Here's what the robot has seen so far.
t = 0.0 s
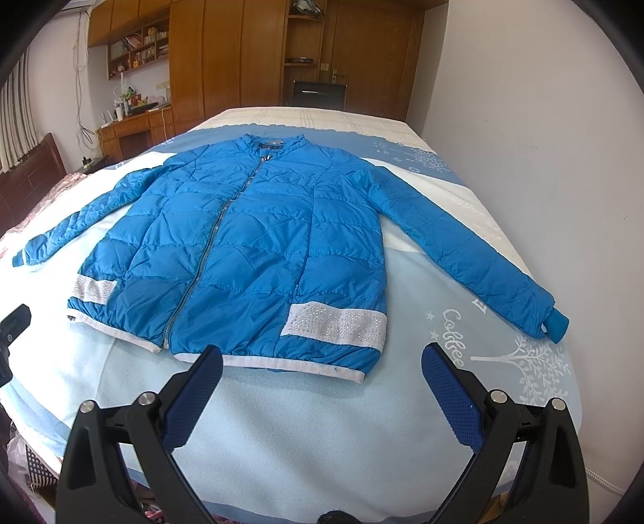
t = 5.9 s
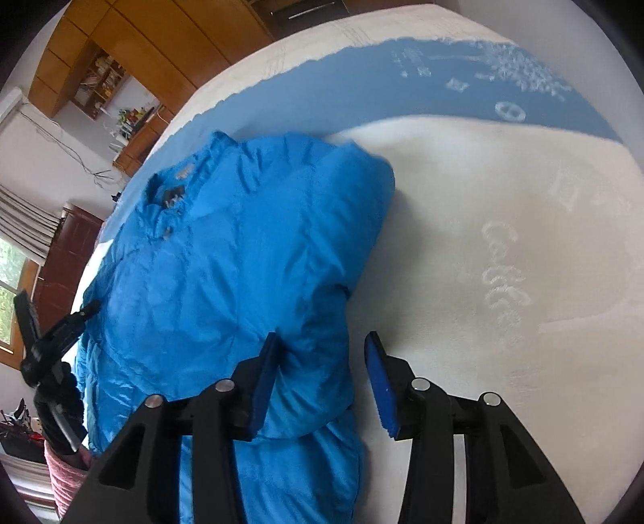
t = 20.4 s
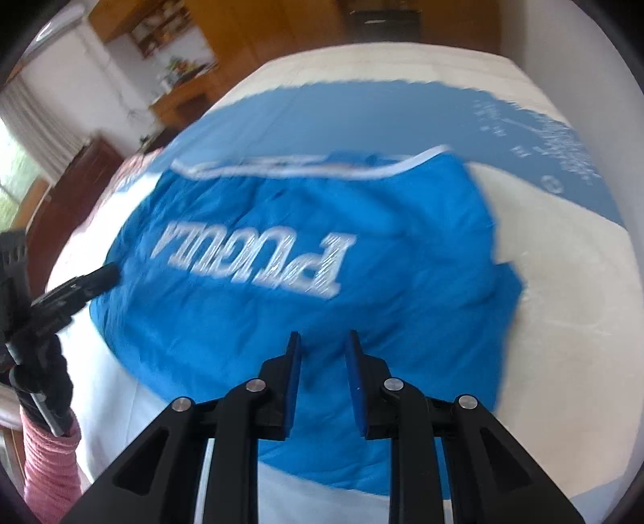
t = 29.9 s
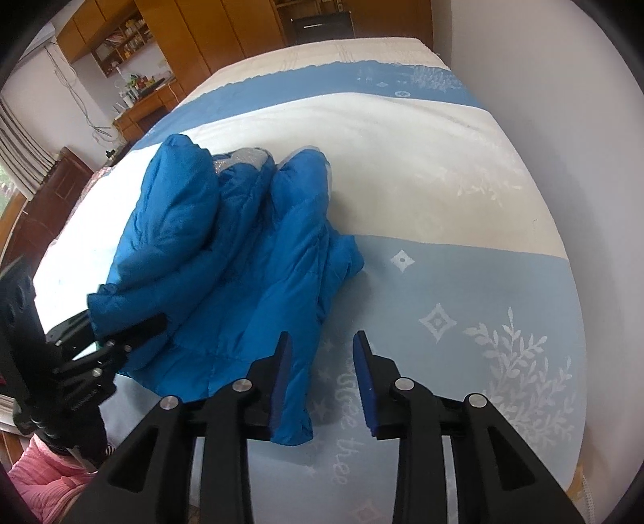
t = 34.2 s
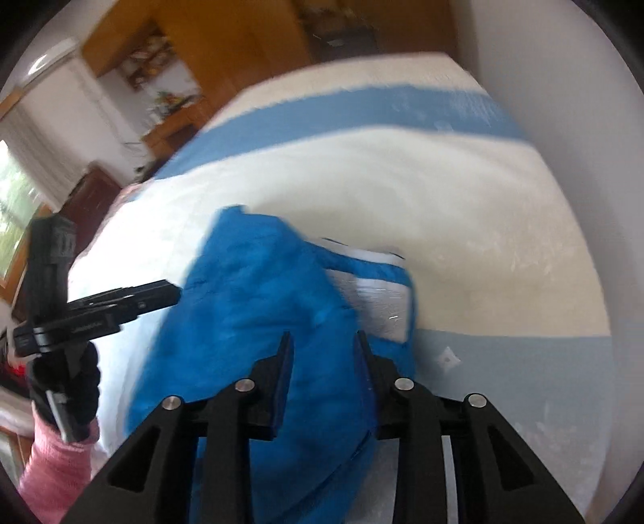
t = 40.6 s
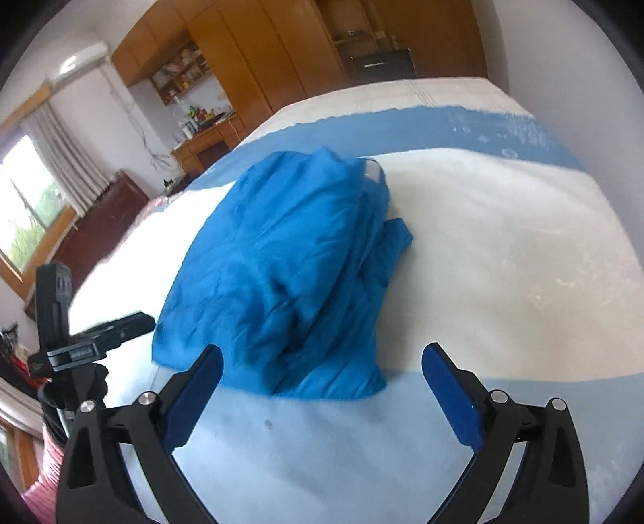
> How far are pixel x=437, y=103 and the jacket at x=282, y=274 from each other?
656 millimetres
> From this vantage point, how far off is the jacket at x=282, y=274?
148 millimetres
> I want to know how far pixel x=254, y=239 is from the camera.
183 millimetres
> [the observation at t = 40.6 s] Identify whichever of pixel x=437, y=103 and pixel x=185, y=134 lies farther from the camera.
pixel x=185, y=134
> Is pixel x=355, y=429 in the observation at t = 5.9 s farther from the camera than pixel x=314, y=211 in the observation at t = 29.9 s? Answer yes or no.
no
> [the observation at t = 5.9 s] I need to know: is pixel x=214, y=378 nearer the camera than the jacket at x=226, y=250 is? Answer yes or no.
yes
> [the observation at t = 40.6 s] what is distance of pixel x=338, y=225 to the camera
154 millimetres
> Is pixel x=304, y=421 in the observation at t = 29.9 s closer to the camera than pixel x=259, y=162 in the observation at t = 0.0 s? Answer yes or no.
yes
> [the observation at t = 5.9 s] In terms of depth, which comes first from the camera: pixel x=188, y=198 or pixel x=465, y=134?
pixel x=465, y=134
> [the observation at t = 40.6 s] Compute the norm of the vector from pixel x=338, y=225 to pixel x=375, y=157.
293 millimetres
